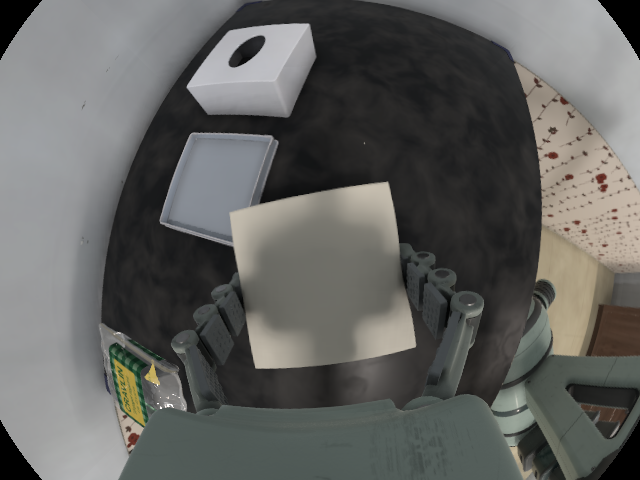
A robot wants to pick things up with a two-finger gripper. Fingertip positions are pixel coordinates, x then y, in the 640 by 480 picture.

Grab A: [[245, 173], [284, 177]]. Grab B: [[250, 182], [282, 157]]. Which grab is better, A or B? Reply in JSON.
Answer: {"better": "A", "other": "off_balance"}

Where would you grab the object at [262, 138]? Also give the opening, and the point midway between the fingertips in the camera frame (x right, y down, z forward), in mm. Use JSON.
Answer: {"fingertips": [[247, 173], [285, 166]], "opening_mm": 41, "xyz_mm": [-55, -71, 213]}

